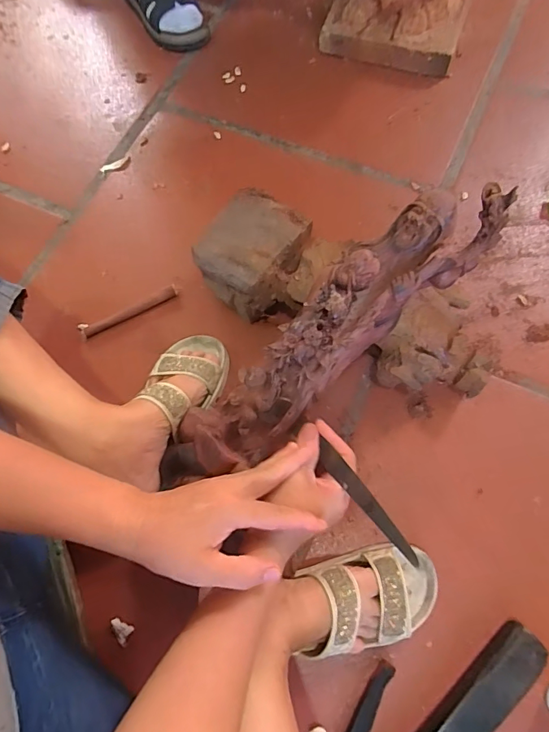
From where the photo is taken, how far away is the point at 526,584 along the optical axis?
0.465m

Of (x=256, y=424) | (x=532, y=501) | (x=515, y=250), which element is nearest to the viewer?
(x=256, y=424)

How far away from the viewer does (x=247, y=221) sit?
540 mm

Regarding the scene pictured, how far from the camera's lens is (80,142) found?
0.735m

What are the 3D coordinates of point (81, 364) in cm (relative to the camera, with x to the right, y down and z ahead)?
(-26.9, -0.3, 59.7)

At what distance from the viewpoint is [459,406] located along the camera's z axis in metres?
0.541

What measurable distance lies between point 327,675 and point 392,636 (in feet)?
0.300

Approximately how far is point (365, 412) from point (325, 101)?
530 millimetres

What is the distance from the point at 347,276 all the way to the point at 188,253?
1.017ft

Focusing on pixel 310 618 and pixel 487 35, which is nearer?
pixel 310 618

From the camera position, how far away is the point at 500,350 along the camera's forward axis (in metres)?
0.564

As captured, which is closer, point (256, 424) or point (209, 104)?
point (256, 424)

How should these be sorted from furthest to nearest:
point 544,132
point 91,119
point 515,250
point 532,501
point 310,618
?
point 91,119
point 544,132
point 515,250
point 532,501
point 310,618

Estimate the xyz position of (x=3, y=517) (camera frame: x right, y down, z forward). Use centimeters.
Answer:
(-18.2, 10.2, 28.7)

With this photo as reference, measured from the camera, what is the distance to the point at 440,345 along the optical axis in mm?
497

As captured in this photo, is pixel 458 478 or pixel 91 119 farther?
pixel 91 119

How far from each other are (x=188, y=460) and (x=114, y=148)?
569mm

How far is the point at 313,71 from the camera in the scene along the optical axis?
29.28 inches

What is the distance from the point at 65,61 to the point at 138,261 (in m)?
0.474

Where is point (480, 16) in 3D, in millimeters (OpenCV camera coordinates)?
(365, -620, 759)

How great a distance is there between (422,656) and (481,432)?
0.847ft

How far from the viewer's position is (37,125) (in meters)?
0.745

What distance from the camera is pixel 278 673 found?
354 mm
